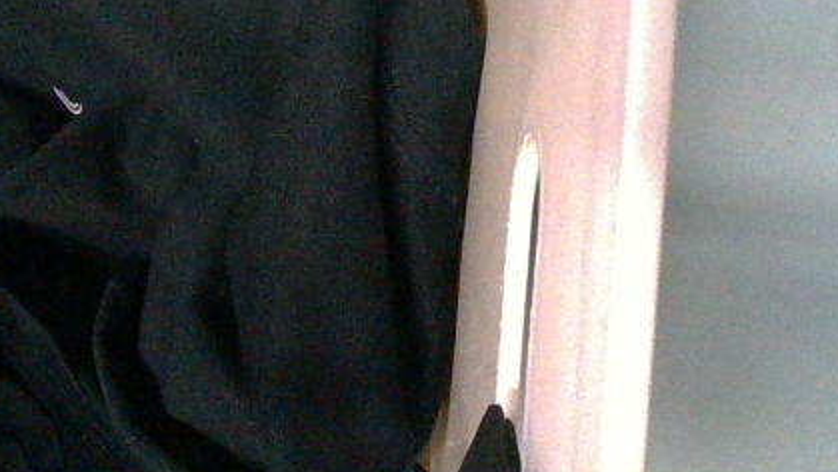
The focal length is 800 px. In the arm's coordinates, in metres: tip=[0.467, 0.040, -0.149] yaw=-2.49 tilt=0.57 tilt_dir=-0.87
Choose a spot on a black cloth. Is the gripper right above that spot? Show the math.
Black cloth: at (127, 239)
Going straight down, the gripper lands at: (469, 337)
Gap right in the image ~ -0.096 m
Gap up in the image ~ 0.029 m
Image right, in the arm's axes = (cos(yaw), sin(yaw)) = (cos(-2.49), sin(-2.49)) = (-0.795, -0.606)
Image up, in the arm's axes = (-sin(yaw), cos(yaw)) = (0.606, -0.795)
Move = gap right * image right + gap up * image up = -0.096 * (-0.795, -0.606) + 0.029 * (0.606, -0.795) = (0.094, 0.035) m
Goal = tip + move = (0.467, 0.040) + (0.094, 0.035) = (0.561, 0.075) m
Distance to move = sqrt(0.094**2 + 0.035**2) = 0.100 m
Lined up (within 0.02 m)? 0.100 >= 0.02, so no
